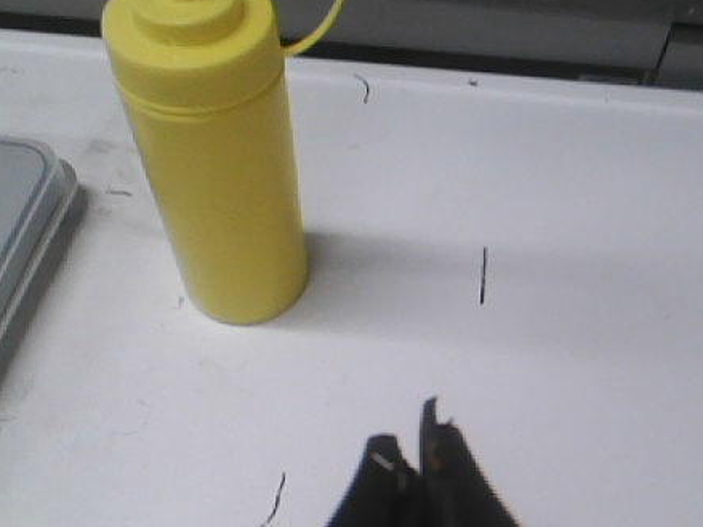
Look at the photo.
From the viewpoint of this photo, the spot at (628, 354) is 382 millimetres away.
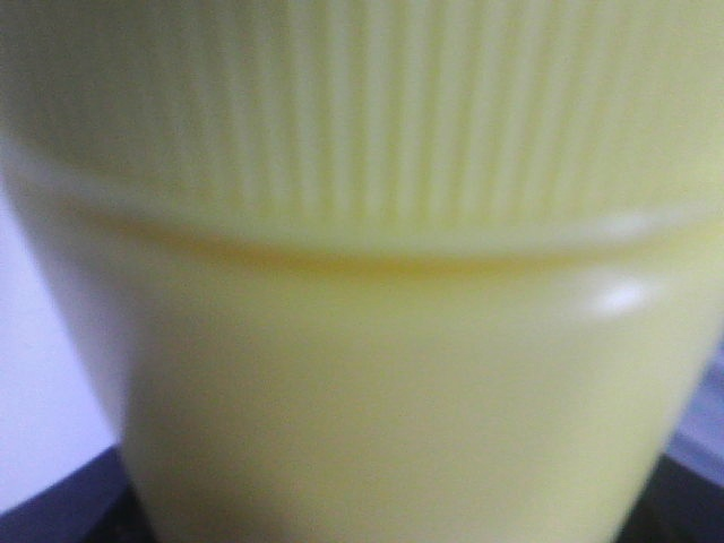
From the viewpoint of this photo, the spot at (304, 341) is 70 millimetres away.
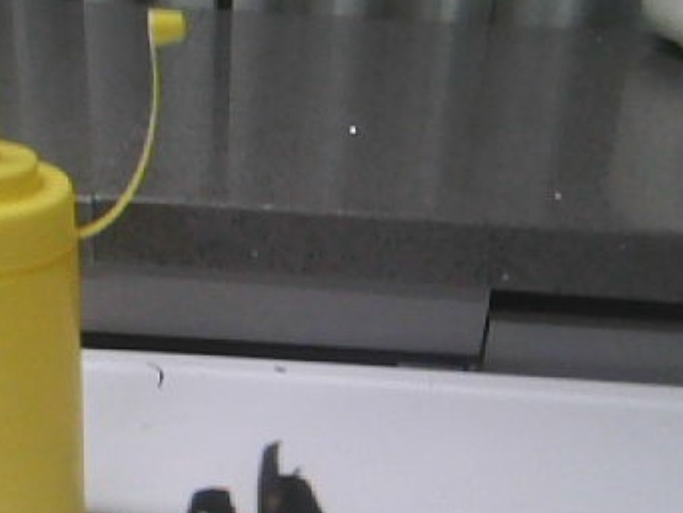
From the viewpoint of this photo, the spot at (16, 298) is 323 millimetres away.
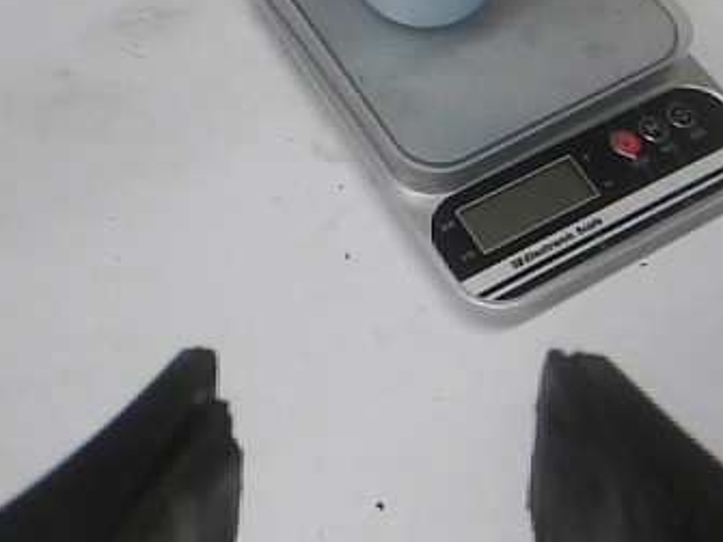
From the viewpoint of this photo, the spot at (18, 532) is 83 millimetres away.
